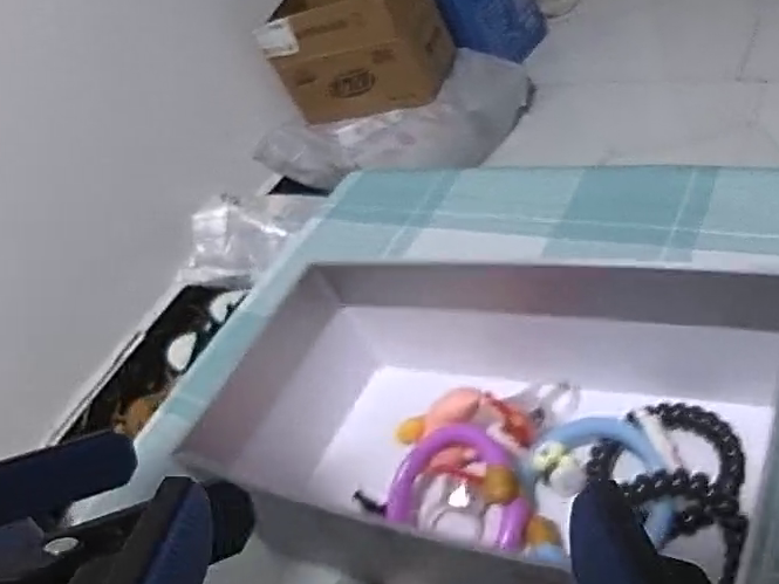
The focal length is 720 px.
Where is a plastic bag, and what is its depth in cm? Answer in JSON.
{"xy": [480, 101], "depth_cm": 116.4}
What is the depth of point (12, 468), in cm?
18.5
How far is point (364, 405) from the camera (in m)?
0.299
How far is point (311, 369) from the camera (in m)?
0.281
